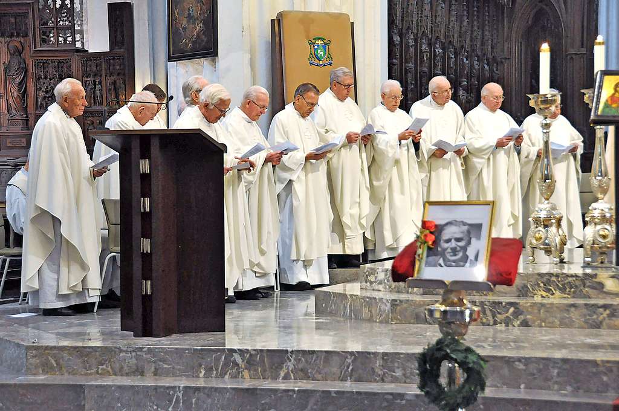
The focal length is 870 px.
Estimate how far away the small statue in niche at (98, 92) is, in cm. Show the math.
Opposite edges: (98, 78), (98, 106)
Actual size ≈ 37.5 cm
Apparent size = 106 − 78 = 28 px
Depth = focal length × actual size / apparent size = 870 × 37.5 / 28 = 1165.2 cm
